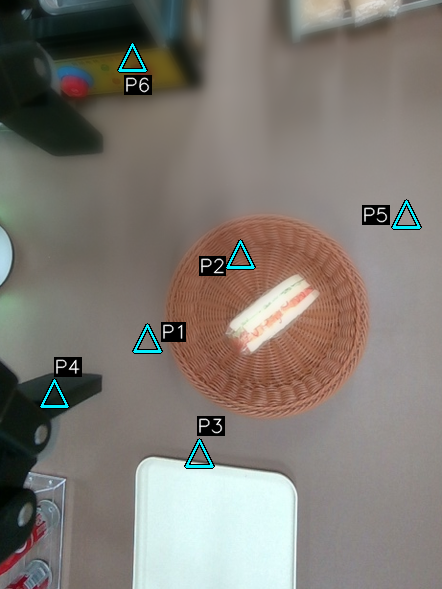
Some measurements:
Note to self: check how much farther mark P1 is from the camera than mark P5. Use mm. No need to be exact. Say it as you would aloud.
eighty-four millimetres
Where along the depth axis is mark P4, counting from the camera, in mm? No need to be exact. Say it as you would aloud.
one hundred fifteen millimetres
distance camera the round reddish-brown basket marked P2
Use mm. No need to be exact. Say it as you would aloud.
five hundred ninety-three millimetres
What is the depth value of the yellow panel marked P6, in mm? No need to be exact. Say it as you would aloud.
five hundred fifty millimetres
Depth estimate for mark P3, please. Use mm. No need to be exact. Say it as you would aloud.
six hundred six millimetres
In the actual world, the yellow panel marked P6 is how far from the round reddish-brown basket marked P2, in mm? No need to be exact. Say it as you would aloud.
three hundred thirty-five millimetres
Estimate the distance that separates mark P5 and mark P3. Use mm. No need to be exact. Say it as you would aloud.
four hundred ninety-two millimetres
